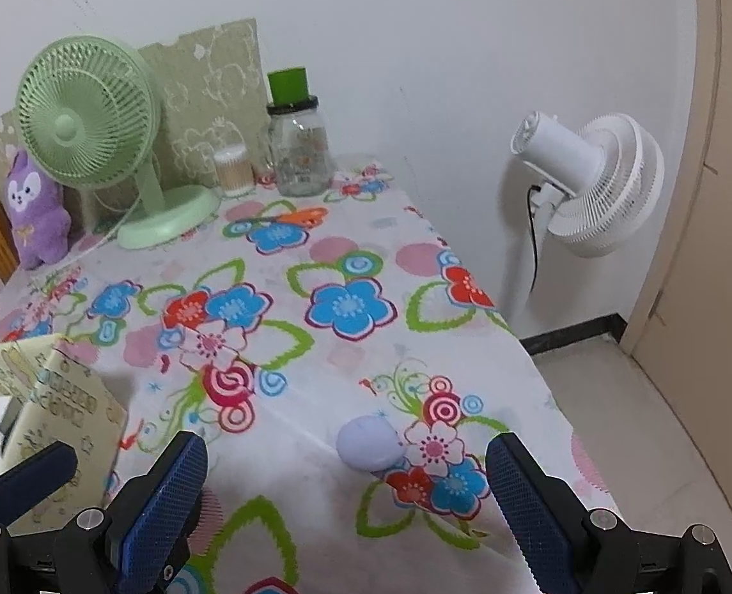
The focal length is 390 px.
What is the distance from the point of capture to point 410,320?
335mm

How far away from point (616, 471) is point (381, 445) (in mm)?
1019

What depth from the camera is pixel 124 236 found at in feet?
1.66

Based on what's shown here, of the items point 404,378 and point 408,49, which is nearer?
point 404,378

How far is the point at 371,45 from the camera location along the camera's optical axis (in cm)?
56.1

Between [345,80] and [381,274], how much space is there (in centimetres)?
40.1

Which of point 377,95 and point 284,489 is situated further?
point 377,95

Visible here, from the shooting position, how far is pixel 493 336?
31.3cm

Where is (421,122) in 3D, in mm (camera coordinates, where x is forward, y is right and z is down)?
(667, 104, -320)

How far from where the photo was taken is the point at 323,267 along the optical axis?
404 millimetres

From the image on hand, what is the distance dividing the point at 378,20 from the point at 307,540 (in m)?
0.69

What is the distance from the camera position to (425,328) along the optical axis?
1.068 feet

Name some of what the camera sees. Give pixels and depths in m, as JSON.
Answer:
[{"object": "white floor fan", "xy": [585, 181], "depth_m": 0.581}]

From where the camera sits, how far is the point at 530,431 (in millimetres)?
240

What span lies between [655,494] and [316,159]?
1186mm

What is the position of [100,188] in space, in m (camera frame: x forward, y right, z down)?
(0.427, -0.351, -0.155)

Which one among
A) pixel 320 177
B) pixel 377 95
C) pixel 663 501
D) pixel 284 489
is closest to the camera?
pixel 284 489

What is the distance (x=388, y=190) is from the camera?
0.54m
